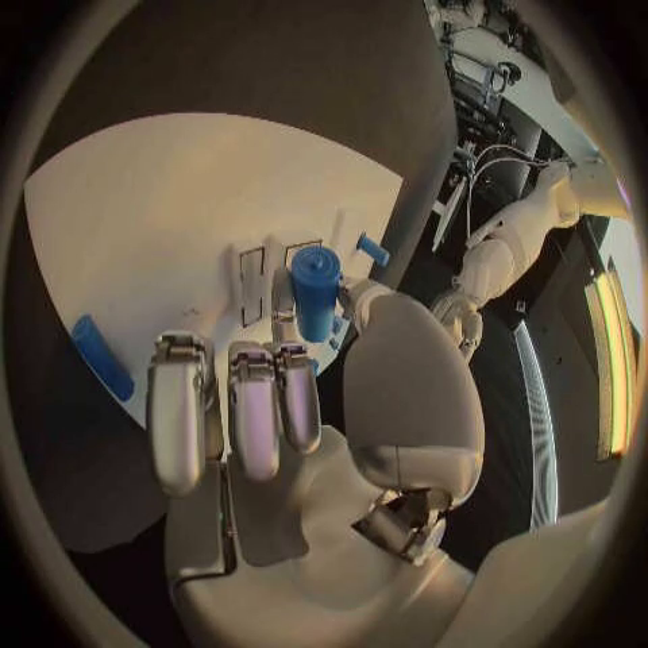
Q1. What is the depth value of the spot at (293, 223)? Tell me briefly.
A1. About 5.4 inches.

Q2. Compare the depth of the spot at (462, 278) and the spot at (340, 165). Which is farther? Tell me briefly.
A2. The spot at (462, 278).

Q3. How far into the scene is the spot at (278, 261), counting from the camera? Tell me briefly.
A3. 5.1 inches.

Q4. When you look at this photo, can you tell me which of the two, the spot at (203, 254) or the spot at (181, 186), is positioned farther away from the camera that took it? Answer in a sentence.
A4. That would be the spot at (203, 254).

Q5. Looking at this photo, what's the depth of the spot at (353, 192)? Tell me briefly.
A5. Somewhere near 6.7 inches.

